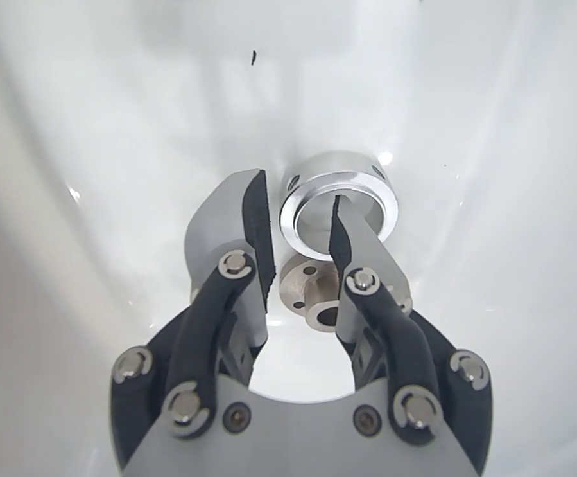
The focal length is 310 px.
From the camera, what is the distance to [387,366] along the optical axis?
69mm

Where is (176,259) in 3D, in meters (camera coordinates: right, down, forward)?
(-0.057, 0.010, 0.160)

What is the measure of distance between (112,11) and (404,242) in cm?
15.2

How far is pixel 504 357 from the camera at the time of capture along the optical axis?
0.271 m

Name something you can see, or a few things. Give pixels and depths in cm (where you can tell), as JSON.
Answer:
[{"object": "ring", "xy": [349, 182]}, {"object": "tray", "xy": [93, 54], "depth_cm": 9.2}]

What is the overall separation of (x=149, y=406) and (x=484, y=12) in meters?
0.144

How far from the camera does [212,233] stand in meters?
0.096

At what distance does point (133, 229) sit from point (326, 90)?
0.107 m

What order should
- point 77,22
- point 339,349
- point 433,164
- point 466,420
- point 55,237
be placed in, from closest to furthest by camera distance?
point 466,420 < point 77,22 < point 433,164 < point 55,237 < point 339,349

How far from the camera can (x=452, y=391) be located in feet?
0.225

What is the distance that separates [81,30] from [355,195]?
10.9 cm

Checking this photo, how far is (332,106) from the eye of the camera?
107mm

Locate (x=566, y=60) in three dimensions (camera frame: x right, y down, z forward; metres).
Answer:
(0.101, -0.064, 0.095)

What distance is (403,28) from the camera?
0.292 feet

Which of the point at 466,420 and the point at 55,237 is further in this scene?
the point at 55,237

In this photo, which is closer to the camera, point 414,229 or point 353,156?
point 353,156

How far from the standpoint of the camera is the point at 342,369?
260 mm

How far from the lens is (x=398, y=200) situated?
0.138 meters
